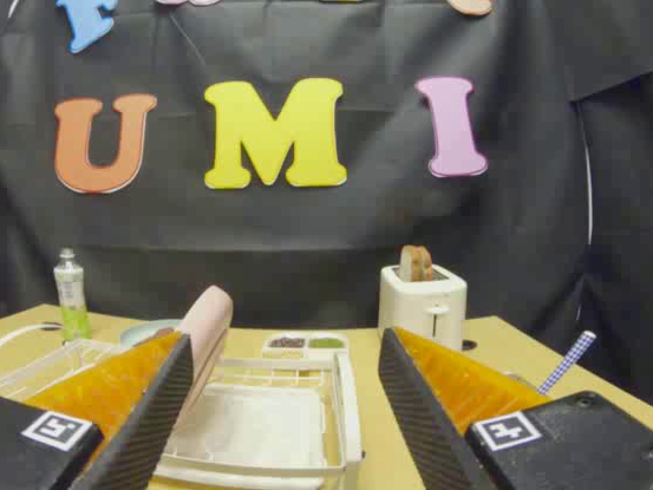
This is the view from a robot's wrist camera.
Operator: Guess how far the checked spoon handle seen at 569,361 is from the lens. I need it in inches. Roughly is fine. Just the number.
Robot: 12
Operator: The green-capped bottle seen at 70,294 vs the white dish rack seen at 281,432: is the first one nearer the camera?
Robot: nope
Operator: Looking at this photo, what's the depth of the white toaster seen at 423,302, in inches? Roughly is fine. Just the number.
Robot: 23
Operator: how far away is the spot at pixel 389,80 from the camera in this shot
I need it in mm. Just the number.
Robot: 909
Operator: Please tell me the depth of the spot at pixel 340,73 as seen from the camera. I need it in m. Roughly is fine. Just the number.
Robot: 0.90
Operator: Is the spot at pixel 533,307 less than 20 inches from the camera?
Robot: nope
